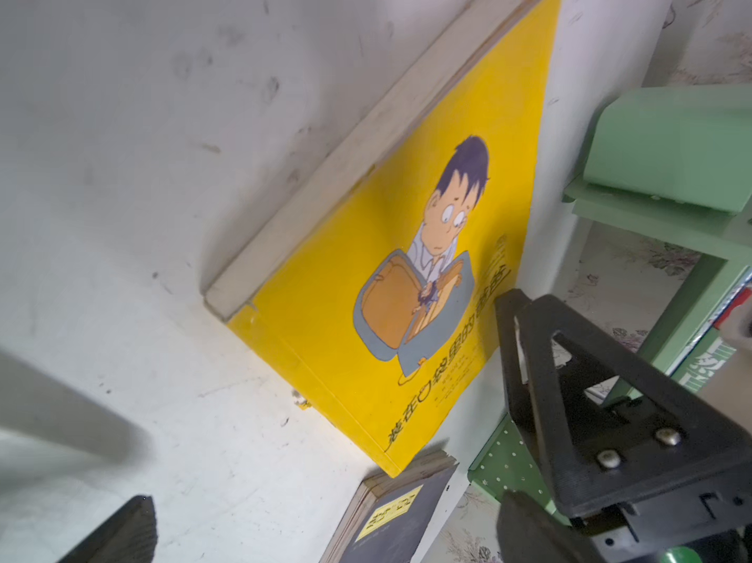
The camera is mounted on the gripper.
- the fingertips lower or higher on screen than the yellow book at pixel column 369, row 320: lower
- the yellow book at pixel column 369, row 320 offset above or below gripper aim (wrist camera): 2.5 cm up
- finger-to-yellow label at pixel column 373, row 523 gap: 20.5 cm
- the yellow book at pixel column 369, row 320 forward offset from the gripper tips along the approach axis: 5.5 cm
